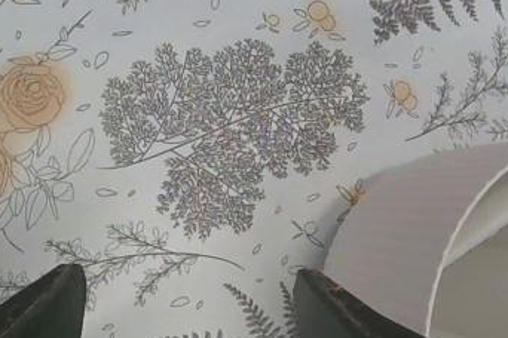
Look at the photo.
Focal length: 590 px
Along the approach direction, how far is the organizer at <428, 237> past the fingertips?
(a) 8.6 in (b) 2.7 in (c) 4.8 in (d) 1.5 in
d
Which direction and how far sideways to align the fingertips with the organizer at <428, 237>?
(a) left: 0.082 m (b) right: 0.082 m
b
